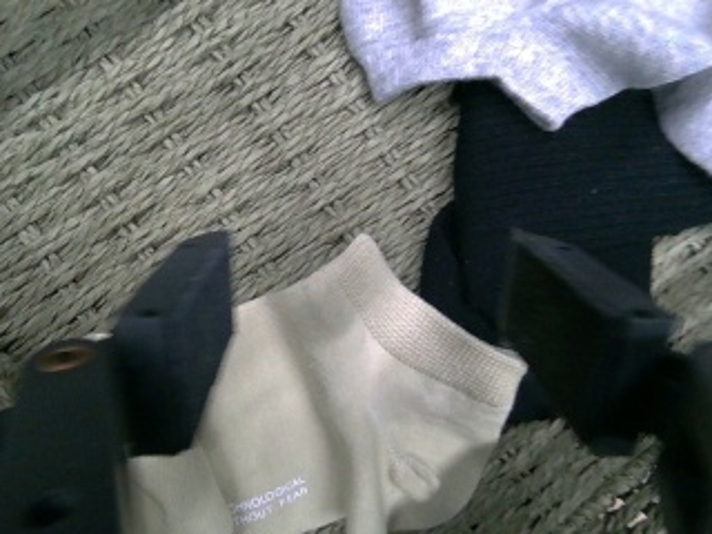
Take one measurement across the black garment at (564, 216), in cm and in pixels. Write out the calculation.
Actual size ≈ 8.5 cm
Edges: (443, 209), (701, 224)
Apparent size = √((701 − 443)² + (224 − 209)²) = 258 px
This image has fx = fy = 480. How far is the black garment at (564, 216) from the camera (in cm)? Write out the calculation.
Depth = focal length × actual size / apparent size = 480 × 8.5 / 258 = 15.8 cm
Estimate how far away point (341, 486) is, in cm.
15.1
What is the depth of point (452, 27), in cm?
13.6
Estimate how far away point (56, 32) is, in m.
0.145
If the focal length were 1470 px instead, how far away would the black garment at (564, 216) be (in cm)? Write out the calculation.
Depth = focal length × actual size / apparent size = 1470 × 8.5 / 258 = 48.4 cm
